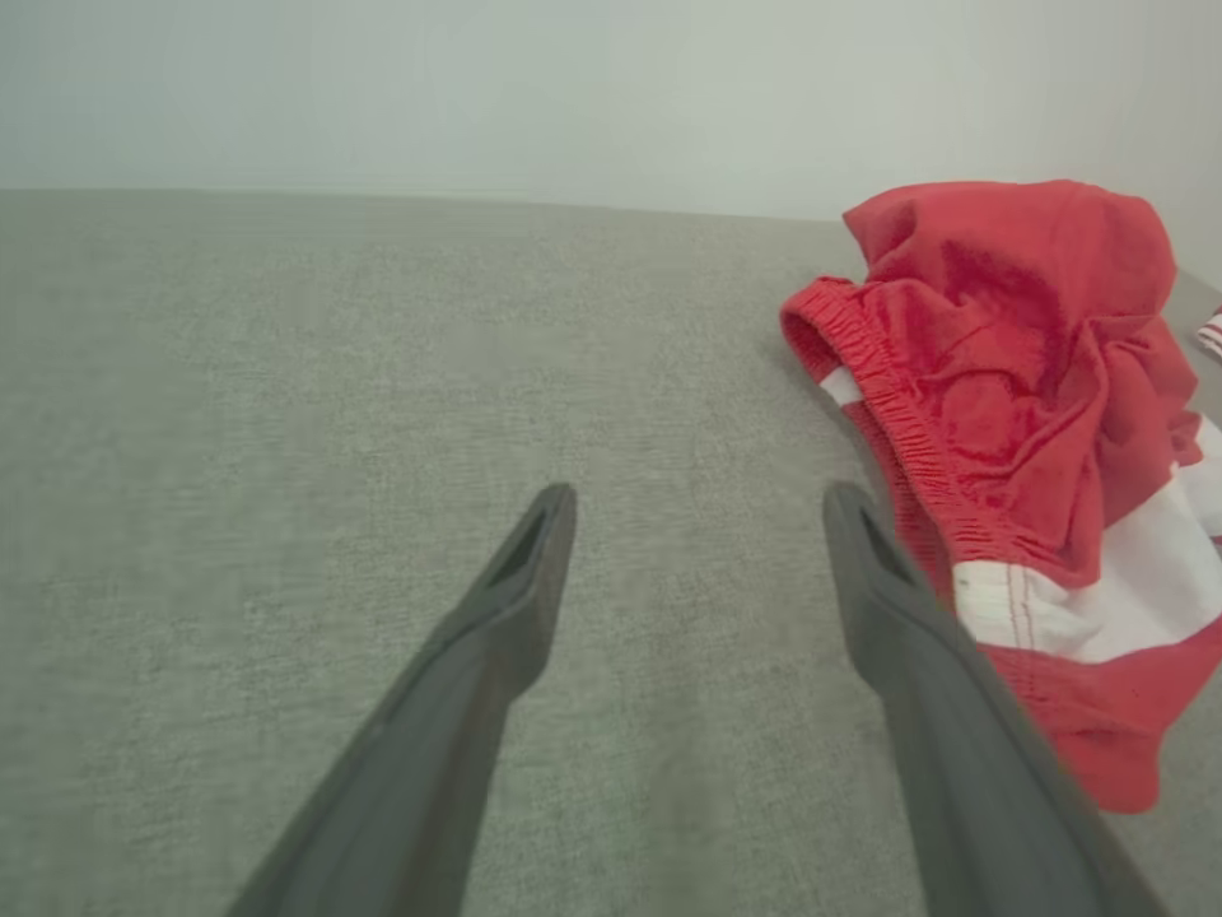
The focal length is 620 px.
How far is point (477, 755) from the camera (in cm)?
7.3
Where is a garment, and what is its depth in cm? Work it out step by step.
Position in the image: (1024, 433)
Opposite edges: (920, 184), (1202, 687)
Size in the image = √((1202 - 920)² + (687 - 184)²) = 577 px
Actual size ≈ 19.8 cm
Distance from the camera = focal length × actual size / size in the image = 620 × 19.8 / 577 = 21.3 cm
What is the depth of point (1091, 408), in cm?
19.6
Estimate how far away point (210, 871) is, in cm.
11.8
